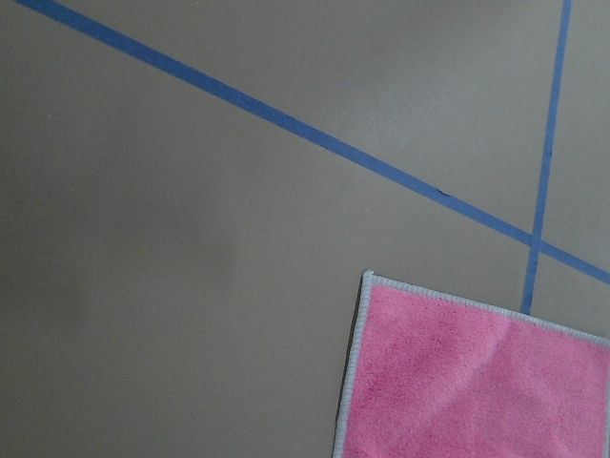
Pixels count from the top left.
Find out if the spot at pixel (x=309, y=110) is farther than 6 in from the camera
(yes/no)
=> yes
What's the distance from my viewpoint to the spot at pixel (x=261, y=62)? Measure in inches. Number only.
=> 11.2
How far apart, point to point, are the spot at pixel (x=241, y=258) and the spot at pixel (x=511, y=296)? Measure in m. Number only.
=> 0.215
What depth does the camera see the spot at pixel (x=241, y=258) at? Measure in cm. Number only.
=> 26.2
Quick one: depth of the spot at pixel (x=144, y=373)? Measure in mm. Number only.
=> 234
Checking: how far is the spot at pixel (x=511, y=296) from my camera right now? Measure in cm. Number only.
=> 34.1
